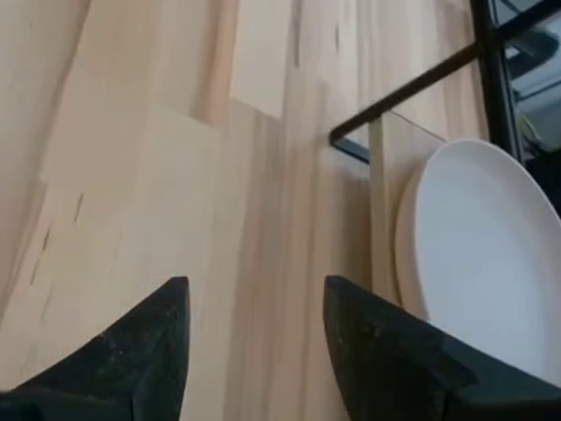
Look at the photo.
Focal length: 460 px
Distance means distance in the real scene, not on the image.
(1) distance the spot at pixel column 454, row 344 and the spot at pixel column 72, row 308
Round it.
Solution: Approximately 7 in.
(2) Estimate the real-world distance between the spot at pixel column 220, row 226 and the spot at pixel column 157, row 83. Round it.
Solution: Somewhere around 3 in.
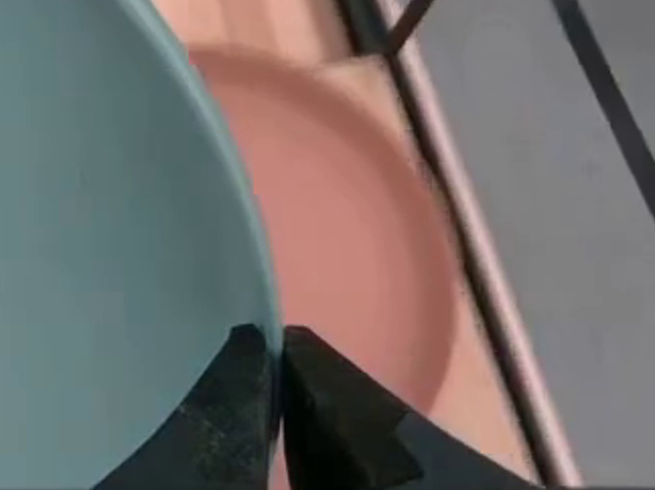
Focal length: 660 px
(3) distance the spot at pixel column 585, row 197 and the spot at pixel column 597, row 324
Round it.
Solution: Approximately 11 in.
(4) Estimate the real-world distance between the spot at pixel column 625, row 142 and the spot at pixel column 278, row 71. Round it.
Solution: Somewhere around 58 in.
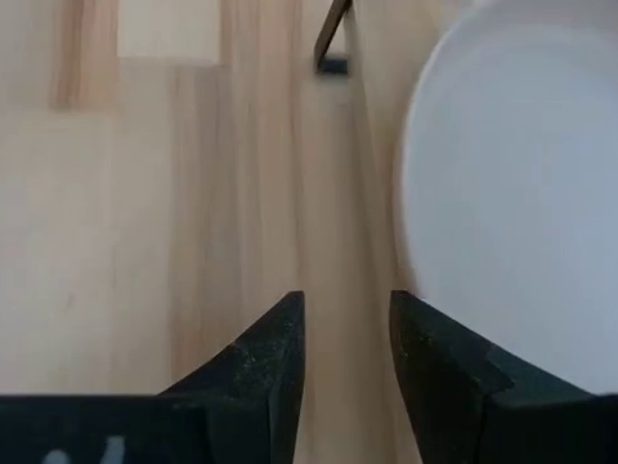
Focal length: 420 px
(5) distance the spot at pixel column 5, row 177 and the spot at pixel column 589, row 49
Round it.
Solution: Approximately 9 in.
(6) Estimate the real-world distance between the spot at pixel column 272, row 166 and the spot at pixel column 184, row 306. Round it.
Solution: Somewhere around 3 in.
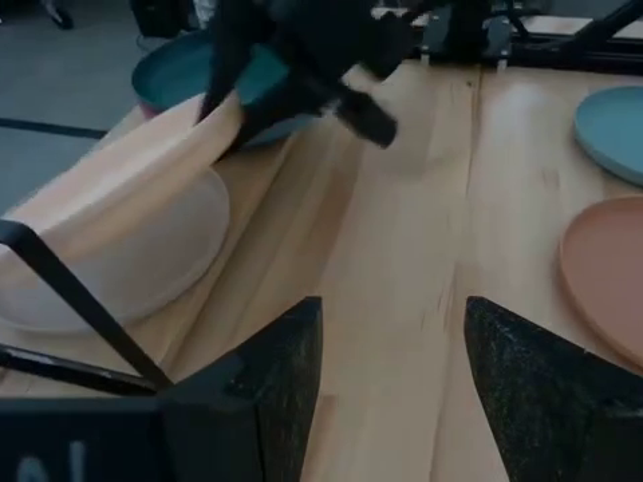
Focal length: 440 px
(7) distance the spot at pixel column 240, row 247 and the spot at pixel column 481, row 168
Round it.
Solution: Approximately 10 in.
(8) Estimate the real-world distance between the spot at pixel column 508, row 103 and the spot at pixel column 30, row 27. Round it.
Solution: Somewhere around 137 in.
